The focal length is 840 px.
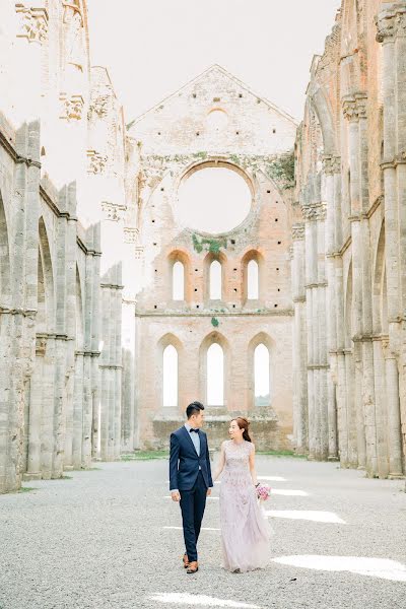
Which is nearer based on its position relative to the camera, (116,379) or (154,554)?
(154,554)

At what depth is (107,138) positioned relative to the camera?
26000 mm

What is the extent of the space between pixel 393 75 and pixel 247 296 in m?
19.0

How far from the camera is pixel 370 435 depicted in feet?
57.8

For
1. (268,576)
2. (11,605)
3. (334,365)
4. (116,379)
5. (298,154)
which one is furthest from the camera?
(298,154)

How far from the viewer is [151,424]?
32438mm

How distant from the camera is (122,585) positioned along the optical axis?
18.4 ft

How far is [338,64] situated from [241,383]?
44.0 feet

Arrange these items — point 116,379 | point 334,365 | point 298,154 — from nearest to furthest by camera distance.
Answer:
point 334,365
point 116,379
point 298,154

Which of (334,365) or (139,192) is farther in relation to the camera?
(139,192)

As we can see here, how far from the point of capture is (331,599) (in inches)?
202

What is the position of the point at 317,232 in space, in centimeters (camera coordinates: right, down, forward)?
(368, -231, 2694)

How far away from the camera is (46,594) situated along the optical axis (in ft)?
17.3

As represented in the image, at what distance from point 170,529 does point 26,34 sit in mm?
9512

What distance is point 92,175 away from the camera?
24266 millimetres

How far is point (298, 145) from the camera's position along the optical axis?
1257 inches

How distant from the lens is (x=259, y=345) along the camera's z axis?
3328 centimetres

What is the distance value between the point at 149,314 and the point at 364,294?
50.3 ft

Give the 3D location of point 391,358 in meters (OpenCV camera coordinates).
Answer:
(3.78, 1.09, 16.78)

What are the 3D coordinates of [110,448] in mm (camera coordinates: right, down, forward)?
(-2839, 4390, 25547)

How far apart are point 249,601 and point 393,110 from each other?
11.6m

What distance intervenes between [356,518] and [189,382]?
2318 centimetres

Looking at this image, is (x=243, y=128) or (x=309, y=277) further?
(x=243, y=128)
